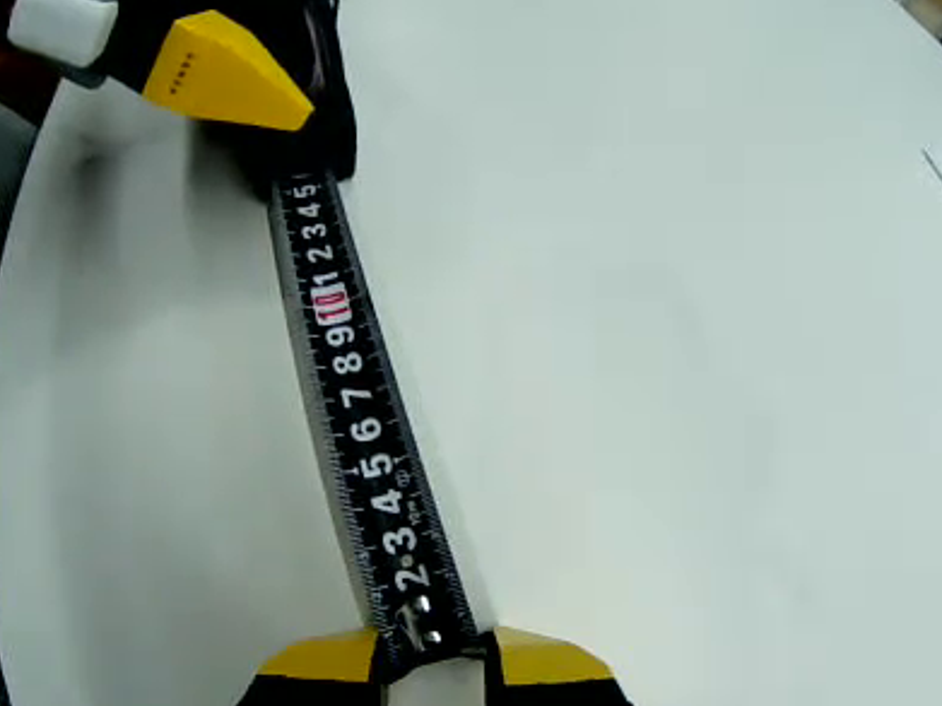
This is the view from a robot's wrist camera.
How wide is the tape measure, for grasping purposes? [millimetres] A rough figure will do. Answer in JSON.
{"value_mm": 25}
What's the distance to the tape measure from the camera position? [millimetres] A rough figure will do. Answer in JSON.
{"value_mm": 121}
